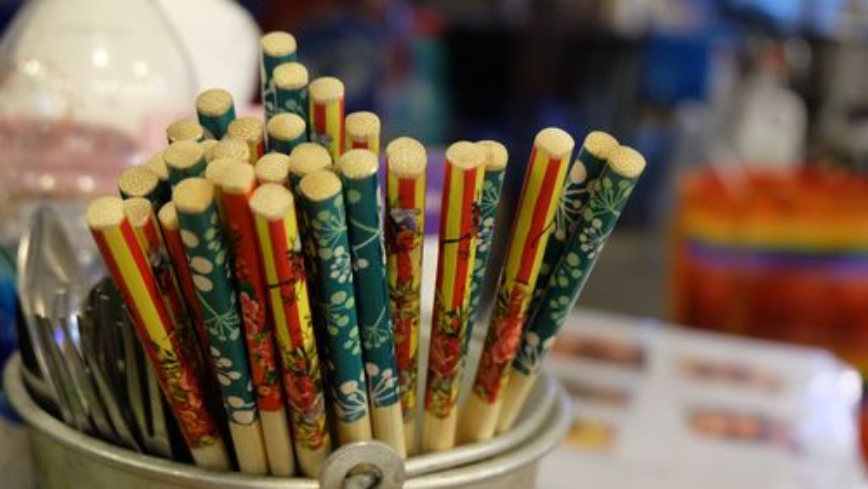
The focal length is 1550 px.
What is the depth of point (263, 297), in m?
0.278
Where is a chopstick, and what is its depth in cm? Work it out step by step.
Position in the image: (518, 278)
Edges: (473, 441), (556, 129)
Apparent size = √((556 - 473)² + (441 - 129)²) = 323 px
Actual size ≈ 6.3 cm
Distance = focal length · actual size / apparent size = 1550 · 6.3 / 323 = 30.2 cm
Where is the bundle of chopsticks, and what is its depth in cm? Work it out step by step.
Position in the image: (341, 273)
Edges: (117, 283), (596, 257)
Apparent size = √((596 - 117)² + (283 - 257)²) = 480 px
Actual size ≈ 9.0 cm
Distance = focal length · actual size / apparent size = 1550 · 9.0 / 480 = 29.1 cm
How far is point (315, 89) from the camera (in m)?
0.299
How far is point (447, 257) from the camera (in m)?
0.294
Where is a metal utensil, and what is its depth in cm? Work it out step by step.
Position in the image: (39, 307)
Edges: (33, 214), (65, 422)
Apparent size = √((65 - 33)² + (422 - 214)²) = 210 px
Actual size ≈ 4.4 cm
Distance = focal length · actual size / apparent size = 1550 · 4.4 / 210 = 32.5 cm
